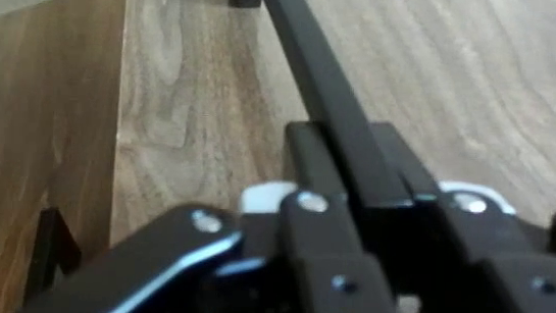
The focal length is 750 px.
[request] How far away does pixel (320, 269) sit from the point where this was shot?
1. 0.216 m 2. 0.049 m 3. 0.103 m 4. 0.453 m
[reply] 3. 0.103 m
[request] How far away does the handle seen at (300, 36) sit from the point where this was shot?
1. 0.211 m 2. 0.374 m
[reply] 1. 0.211 m
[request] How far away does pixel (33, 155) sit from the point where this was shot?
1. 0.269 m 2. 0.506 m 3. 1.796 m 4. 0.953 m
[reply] 2. 0.506 m
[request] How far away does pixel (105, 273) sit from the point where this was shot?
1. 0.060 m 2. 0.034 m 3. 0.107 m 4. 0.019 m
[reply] 3. 0.107 m
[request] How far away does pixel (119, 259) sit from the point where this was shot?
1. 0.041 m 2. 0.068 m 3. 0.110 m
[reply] 3. 0.110 m
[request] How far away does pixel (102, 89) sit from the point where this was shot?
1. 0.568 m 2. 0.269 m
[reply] 1. 0.568 m
